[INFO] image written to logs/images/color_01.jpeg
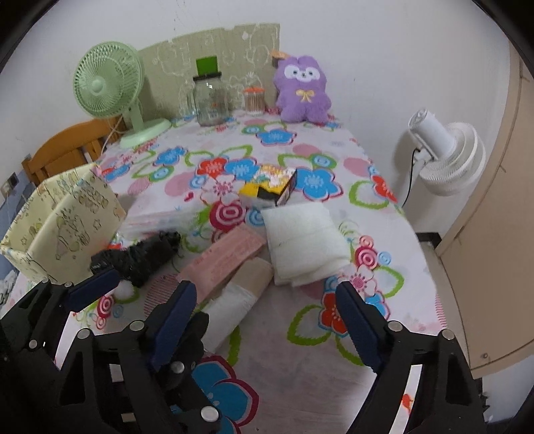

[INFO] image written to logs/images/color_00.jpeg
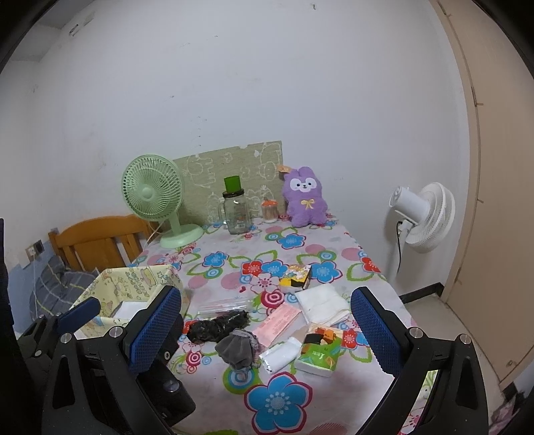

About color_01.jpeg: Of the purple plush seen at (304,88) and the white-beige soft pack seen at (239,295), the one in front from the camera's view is the white-beige soft pack.
